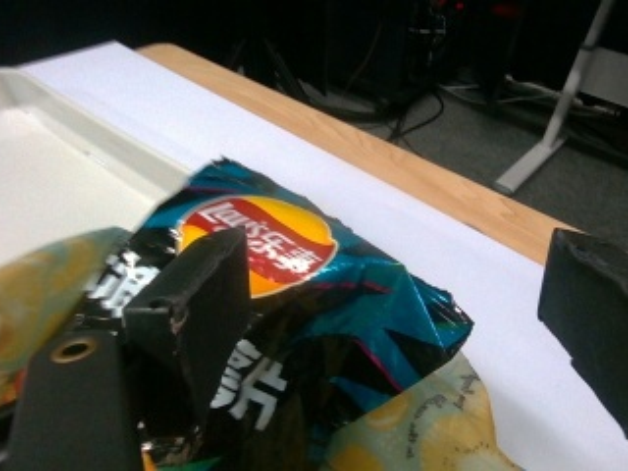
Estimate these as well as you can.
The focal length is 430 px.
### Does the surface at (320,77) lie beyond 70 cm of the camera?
yes

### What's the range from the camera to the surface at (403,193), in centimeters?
approx. 37.2 cm

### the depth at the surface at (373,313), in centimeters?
approx. 16.9 cm

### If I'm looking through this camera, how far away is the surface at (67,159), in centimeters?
approx. 40.6 cm

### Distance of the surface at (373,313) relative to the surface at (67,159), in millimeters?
approx. 355 mm

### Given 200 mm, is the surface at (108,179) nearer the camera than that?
no

